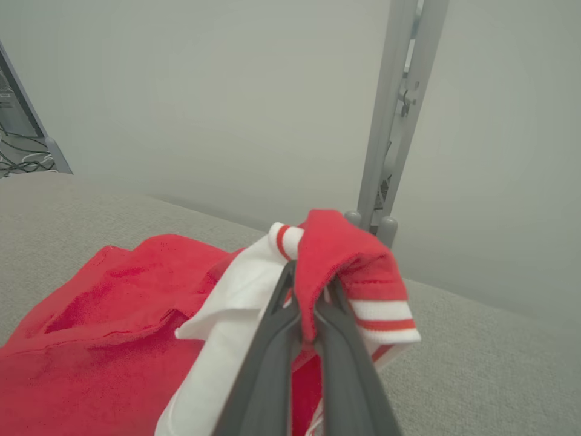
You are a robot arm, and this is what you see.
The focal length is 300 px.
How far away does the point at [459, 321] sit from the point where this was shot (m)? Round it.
The point at [459, 321] sits about 0.28 metres away.
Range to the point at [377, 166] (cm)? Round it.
Somewhere near 57 centimetres.
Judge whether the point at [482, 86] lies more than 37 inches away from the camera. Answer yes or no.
No
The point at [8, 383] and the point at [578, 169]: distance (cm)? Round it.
Estimated: 69 centimetres.
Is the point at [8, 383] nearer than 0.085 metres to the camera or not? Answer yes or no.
No
